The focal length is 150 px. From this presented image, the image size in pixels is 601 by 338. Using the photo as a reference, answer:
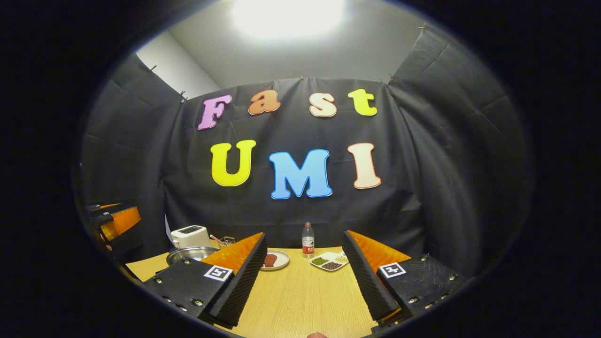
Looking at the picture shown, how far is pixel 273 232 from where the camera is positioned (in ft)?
2.63

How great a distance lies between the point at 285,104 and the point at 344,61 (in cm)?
179.3

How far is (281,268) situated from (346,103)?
3.857 ft

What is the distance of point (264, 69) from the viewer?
1854 millimetres

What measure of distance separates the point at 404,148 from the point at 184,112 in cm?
159.3

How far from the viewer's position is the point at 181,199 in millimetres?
752

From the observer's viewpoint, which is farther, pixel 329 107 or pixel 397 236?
pixel 329 107

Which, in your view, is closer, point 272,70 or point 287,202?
point 287,202

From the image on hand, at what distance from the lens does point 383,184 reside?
772 mm

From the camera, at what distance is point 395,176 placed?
76.1 centimetres

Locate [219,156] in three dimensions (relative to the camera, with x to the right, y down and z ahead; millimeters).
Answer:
(-529, -118, 859)

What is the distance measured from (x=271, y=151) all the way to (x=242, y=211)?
0.44m

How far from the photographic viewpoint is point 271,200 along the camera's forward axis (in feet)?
2.73

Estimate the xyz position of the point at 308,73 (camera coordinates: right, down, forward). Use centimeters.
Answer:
(12.2, -188.2, 200.8)

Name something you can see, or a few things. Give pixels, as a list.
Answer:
- table (300, 291)

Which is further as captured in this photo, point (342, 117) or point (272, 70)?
point (272, 70)

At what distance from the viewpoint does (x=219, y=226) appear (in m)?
0.79

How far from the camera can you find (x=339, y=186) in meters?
0.82
